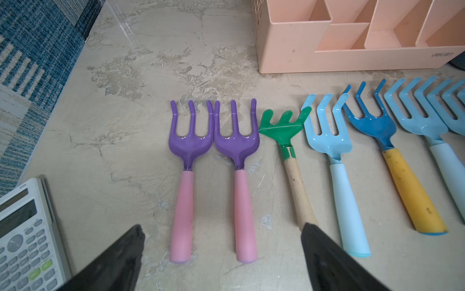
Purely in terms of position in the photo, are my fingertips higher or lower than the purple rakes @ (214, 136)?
lower
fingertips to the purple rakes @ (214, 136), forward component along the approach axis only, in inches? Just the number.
7.0
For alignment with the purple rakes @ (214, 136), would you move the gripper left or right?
left
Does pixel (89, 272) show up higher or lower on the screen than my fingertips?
lower
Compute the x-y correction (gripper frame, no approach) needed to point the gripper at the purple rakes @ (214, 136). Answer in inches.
left by 0.8, down by 1.0
